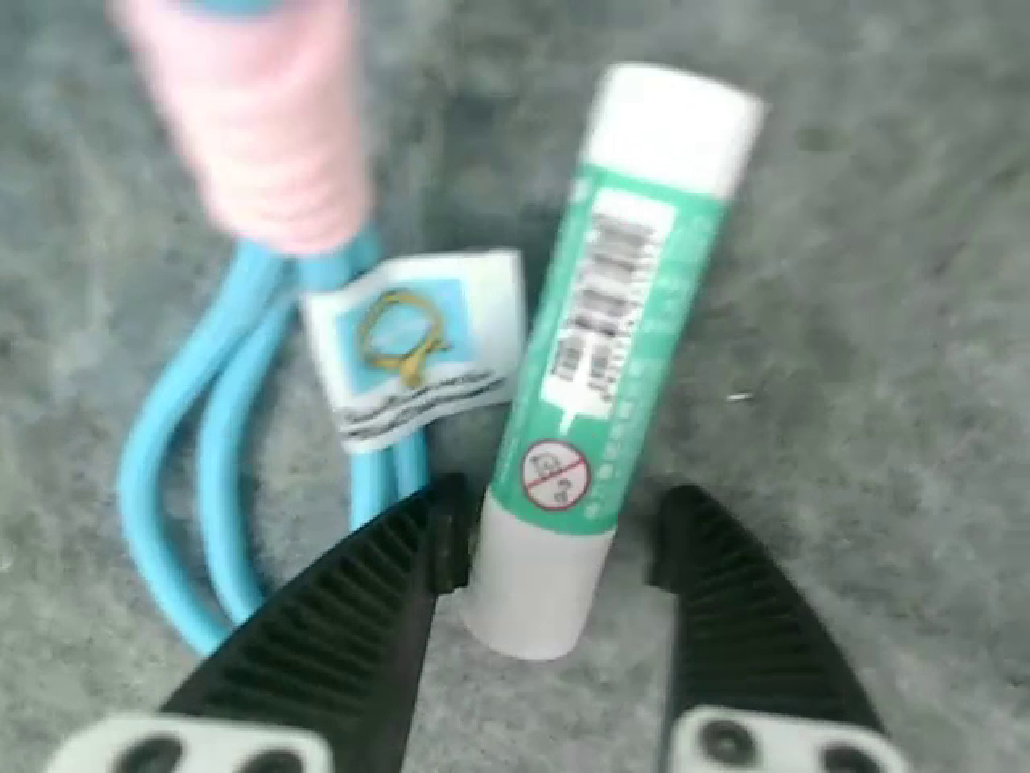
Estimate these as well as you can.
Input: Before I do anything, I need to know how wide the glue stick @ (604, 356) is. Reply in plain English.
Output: The width across the glue stick @ (604, 356) works out to 0.020 meters.
